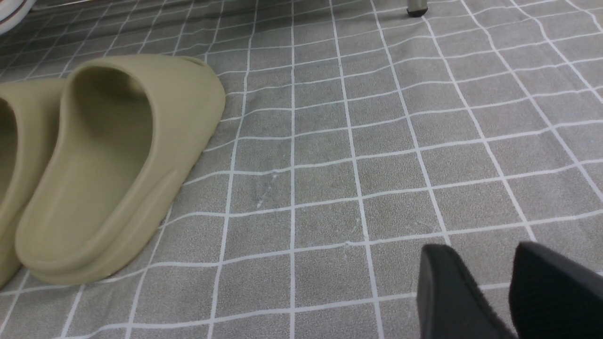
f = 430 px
If you measured from the camera, would the point at x=497, y=278 or the olive slides @ x=113, y=155 be closer?
Answer: point at x=497, y=278
How far off is the olive slides @ x=113, y=155 from the point at x=497, y=278 in centimetres?
Answer: 31.4
camera to the point at x=48, y=149 distance pls
(Unit: centimetres)
Answer: 34.1
I'm wondering how far the point at x=139, y=285 is from the point at x=342, y=193. (Unit: centimetres)
Answer: 16.1
Can you tell me whether the point at x=297, y=63 or the point at x=139, y=285 is closer to the camera?
Answer: point at x=139, y=285
Estimate how far from the lens the point at x=301, y=209 is. (Unit: centimetres)
Answer: 32.4
